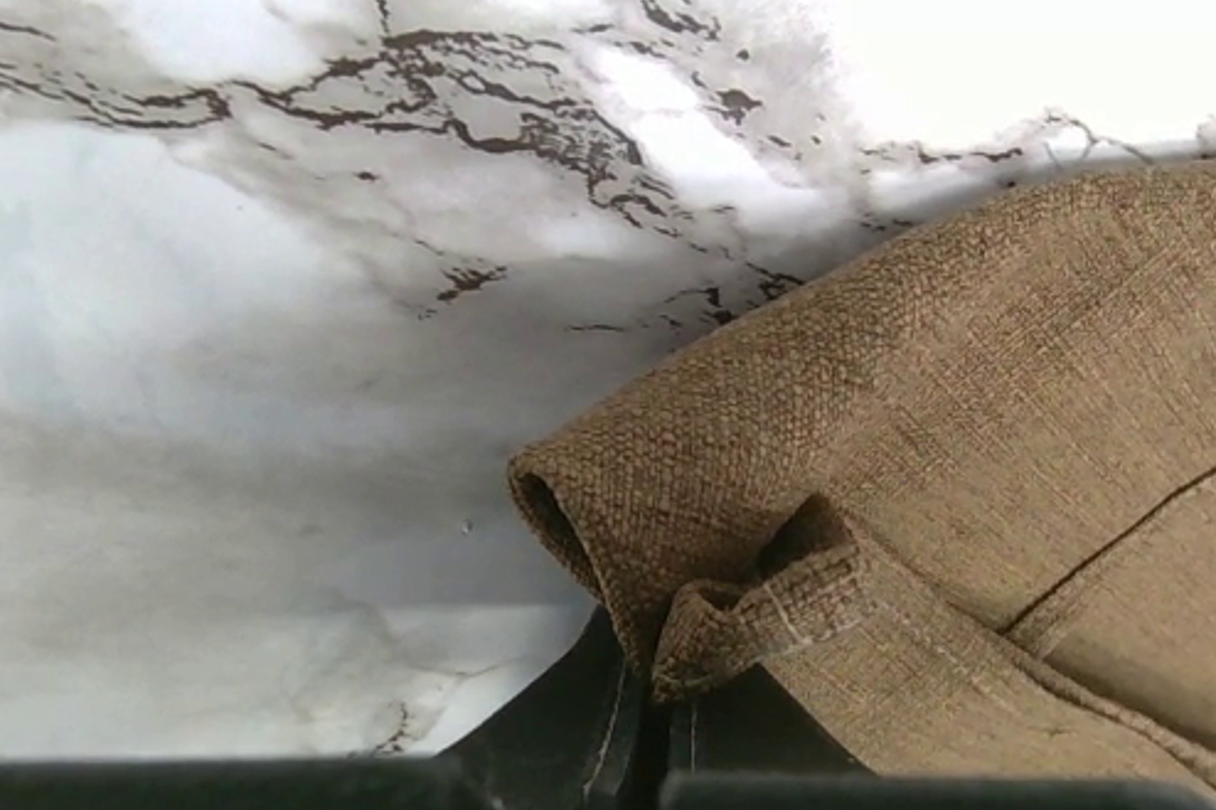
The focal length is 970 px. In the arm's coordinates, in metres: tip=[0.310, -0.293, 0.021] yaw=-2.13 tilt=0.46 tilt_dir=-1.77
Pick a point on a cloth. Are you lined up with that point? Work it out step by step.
Cloth: at (1049, 488)
Going straight down, the gripper lands at: (664, 580)
Gap right in the image ≈ 0.075 m
Gap up in the image ≈ -0.006 m (measured parallel to the ground, though from here the point appears above the landing spot)
Image right, in the arm's axes = (cos(yaw), sin(yaw)) = (cos(-2.13), sin(-2.13)) = (-0.531, -0.848)
Image up, in the arm's axes = (-sin(yaw), cos(yaw)) = (0.848, -0.531)
Move = gap right × image right + gap up × image up = 0.075 × (-0.531, -0.848) + (-0.006) × (0.848, -0.531) = (-0.045, -0.060) m
New position = tip + move = (0.310, -0.293) + (-0.045, -0.060) = (0.265, -0.353) m
Distance to move = √((-0.045)² + (-0.060)²) = 0.075 m
Lined up (within 0.02 m)? 0.075 ≥ 0.02, so no
